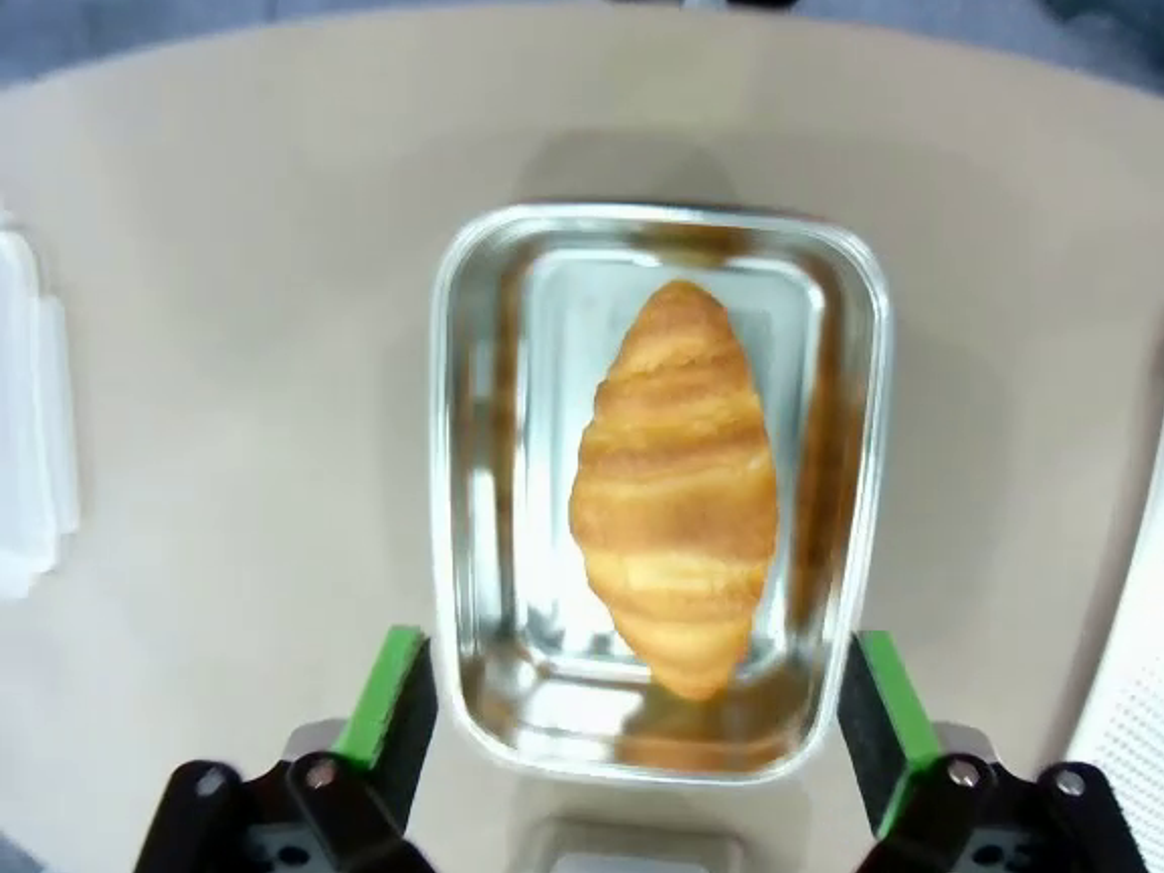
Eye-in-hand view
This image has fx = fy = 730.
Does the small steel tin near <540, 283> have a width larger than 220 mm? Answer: nope
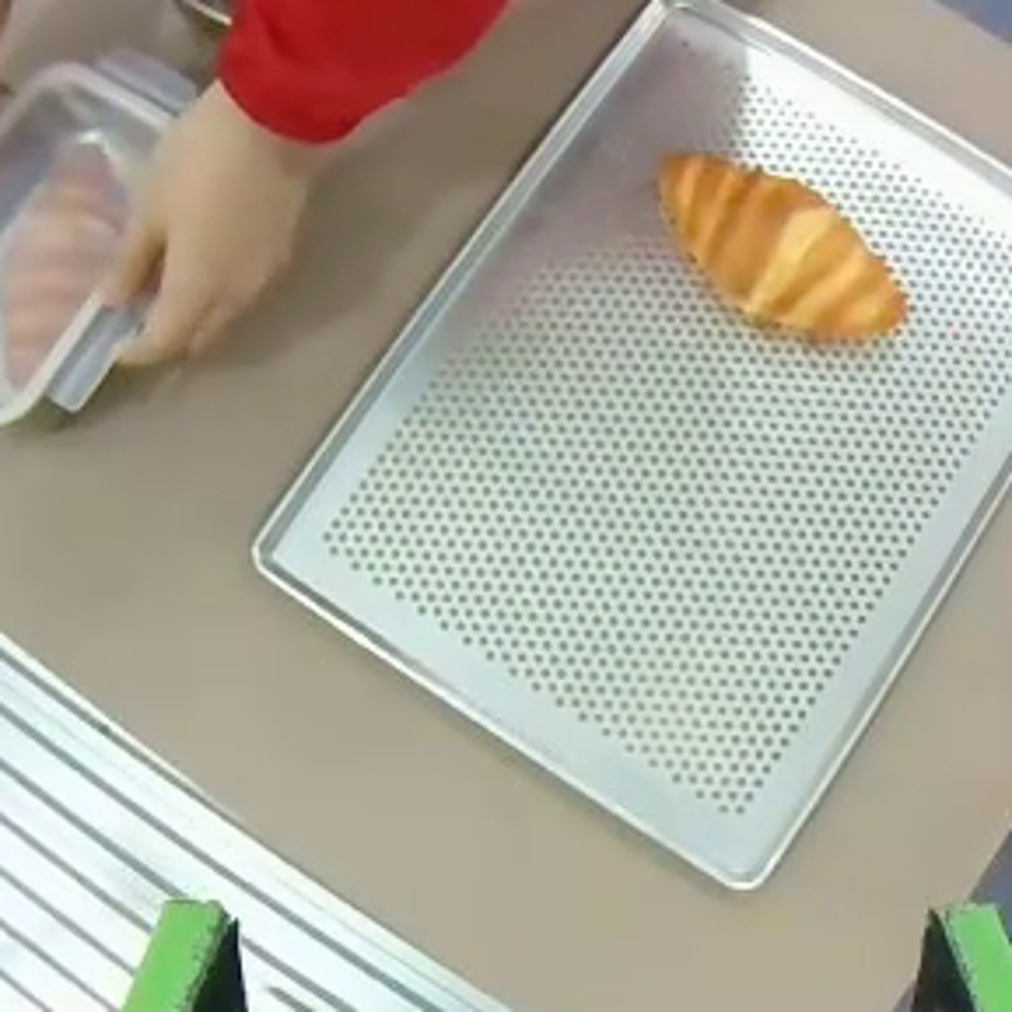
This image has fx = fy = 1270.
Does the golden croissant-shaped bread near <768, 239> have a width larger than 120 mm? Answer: nope
